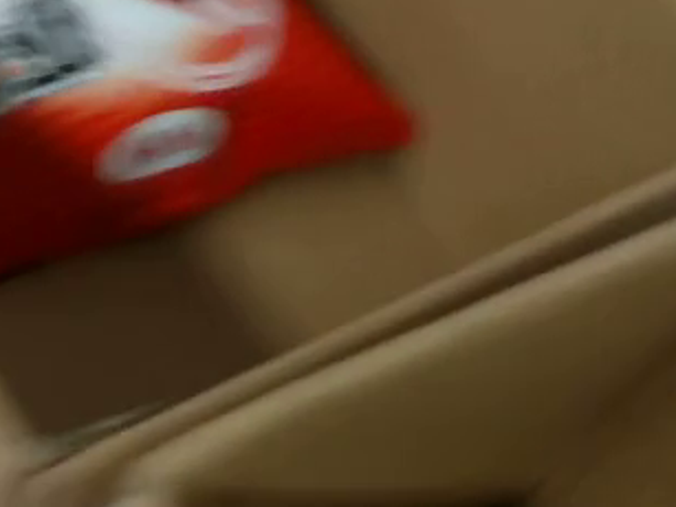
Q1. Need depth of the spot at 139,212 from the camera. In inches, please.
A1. 16.1 inches

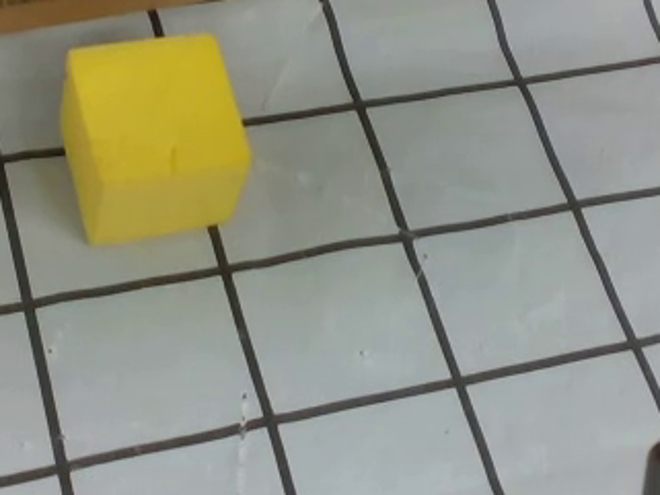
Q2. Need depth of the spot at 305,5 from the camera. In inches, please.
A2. 14.4 inches

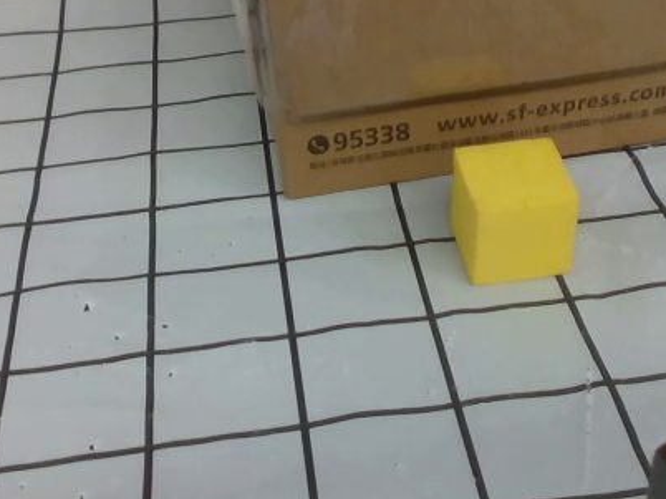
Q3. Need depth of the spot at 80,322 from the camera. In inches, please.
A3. 14.6 inches

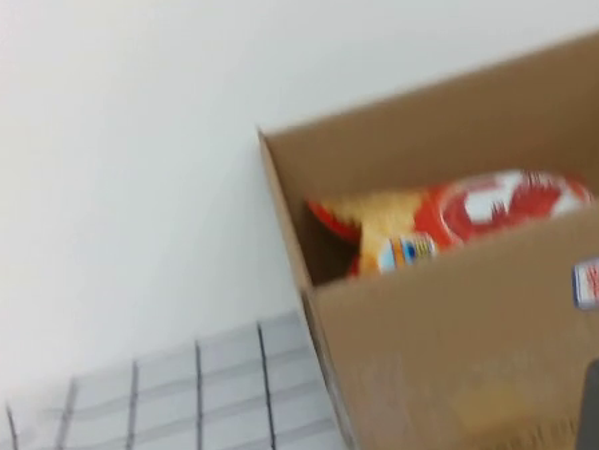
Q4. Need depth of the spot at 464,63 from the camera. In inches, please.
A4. 22.7 inches

